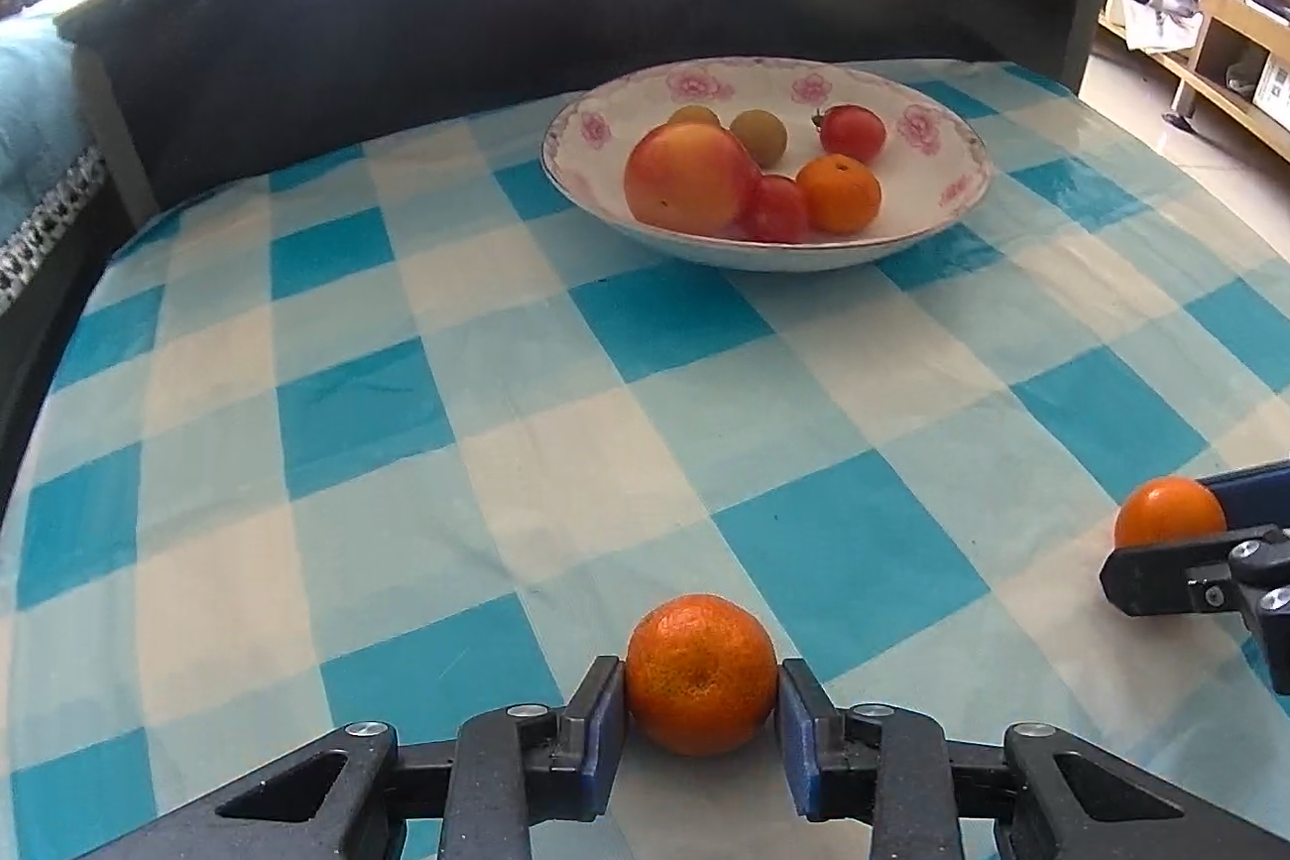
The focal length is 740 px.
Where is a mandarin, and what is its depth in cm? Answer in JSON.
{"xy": [701, 674], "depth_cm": 13.6}
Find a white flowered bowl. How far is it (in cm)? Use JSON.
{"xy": [945, 125], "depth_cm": 28.4}
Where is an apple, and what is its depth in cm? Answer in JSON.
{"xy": [687, 175], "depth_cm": 21.8}
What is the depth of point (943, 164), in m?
0.280
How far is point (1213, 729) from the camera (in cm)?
15.6
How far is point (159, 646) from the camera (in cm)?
16.2
